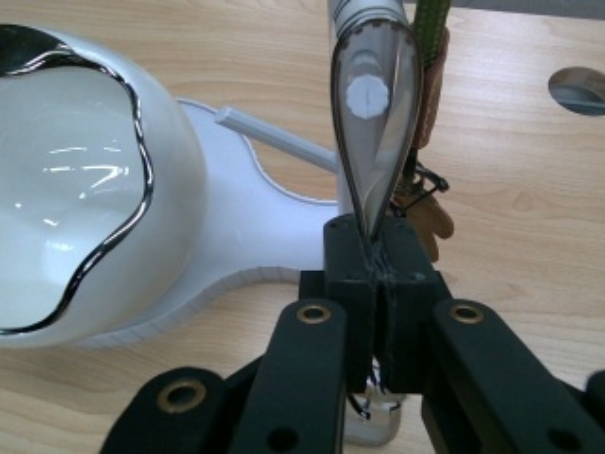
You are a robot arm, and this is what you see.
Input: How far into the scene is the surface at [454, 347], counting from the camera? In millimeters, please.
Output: That's 65 mm.
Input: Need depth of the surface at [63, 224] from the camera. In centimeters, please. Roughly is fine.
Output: Estimated at 24 cm.
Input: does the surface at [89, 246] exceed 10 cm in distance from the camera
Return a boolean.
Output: True
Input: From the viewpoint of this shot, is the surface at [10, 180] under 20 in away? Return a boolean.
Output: True
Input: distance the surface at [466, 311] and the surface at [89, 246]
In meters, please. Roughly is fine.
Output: Somewhere around 0.22 m.
